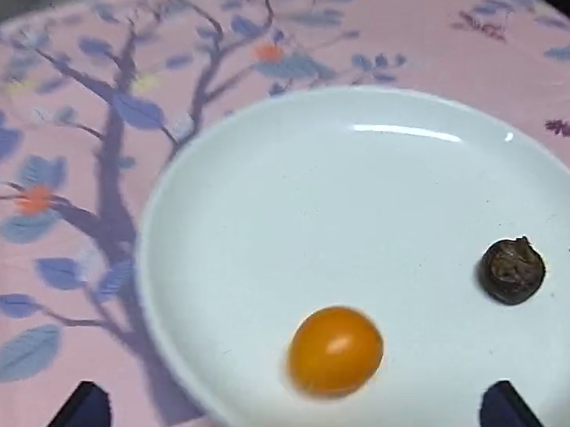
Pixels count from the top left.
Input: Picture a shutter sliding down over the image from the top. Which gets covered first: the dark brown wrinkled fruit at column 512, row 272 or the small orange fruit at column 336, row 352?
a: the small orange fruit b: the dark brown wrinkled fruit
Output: b: the dark brown wrinkled fruit
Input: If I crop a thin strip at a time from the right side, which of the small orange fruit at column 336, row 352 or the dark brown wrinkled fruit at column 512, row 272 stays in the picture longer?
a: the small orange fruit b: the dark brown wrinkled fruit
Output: a: the small orange fruit
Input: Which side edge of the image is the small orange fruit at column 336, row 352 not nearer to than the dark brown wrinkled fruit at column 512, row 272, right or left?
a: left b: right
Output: b: right
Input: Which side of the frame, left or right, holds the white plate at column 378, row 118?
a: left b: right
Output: b: right
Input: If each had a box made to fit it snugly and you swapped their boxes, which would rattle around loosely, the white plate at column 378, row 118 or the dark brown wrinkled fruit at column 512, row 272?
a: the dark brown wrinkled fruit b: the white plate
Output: a: the dark brown wrinkled fruit
